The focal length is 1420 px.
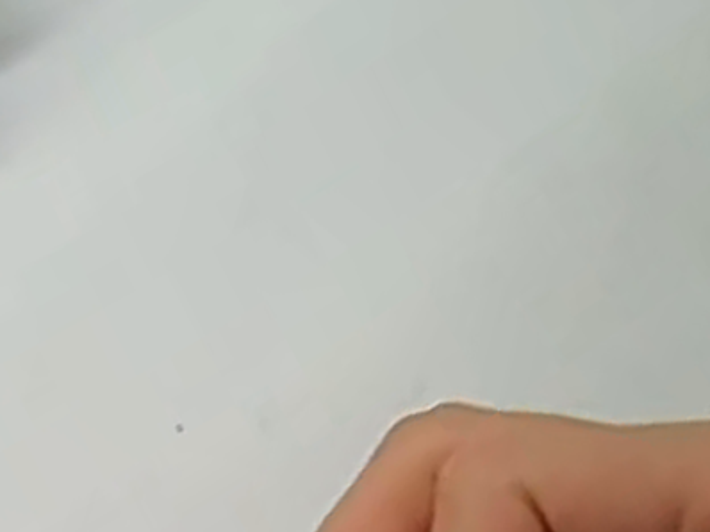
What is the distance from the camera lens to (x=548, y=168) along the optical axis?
0.385m

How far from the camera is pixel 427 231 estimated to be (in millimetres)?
382

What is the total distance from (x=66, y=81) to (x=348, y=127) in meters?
0.080

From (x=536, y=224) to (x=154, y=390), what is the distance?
109mm

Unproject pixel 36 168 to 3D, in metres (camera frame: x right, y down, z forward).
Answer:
(-0.088, -0.027, 0.390)

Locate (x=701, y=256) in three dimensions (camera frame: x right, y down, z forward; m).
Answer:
(0.089, -0.003, 0.364)

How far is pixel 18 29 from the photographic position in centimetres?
39.9

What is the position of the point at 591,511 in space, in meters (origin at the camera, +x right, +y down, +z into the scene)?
(0.030, 0.031, 0.183)

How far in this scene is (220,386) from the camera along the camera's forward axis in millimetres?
363

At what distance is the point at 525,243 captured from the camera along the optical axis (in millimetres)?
376

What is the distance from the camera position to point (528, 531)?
18.2cm

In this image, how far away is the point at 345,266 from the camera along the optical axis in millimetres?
380

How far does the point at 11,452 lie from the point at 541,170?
0.514 ft

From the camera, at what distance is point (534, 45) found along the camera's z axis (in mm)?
400

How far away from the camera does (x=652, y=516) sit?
183 mm
